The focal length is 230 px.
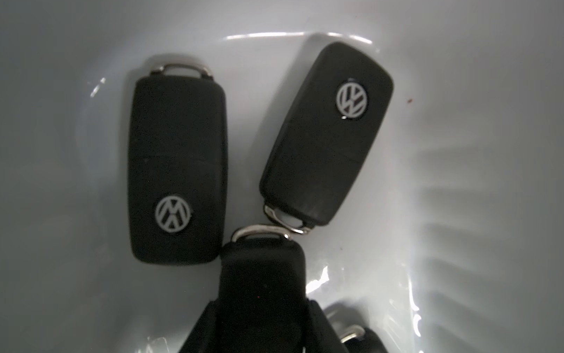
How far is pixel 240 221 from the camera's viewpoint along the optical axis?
10.0 cm

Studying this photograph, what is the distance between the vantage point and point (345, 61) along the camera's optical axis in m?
0.084

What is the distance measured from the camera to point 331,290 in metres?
0.107

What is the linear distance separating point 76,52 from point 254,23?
0.216 ft

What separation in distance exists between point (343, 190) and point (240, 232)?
0.137 ft

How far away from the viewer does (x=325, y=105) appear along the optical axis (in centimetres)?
8.5

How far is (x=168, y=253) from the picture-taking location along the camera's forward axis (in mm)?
81

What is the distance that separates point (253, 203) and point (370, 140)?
2.03 inches

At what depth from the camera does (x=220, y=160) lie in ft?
0.274

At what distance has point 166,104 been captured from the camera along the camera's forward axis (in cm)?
7.8

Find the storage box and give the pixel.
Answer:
(50,113)

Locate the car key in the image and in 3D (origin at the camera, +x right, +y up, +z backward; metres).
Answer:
[263, 269], at (-0.007, -0.030, -0.080)

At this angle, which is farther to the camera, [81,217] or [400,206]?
[400,206]

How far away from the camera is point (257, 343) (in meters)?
0.077

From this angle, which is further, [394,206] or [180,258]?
[394,206]

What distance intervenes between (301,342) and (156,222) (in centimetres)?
6.4

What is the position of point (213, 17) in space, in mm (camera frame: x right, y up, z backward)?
(-25, 54, -84)

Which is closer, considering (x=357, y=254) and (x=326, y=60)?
(x=326, y=60)

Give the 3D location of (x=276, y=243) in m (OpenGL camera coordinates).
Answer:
(-0.003, -0.023, -0.086)
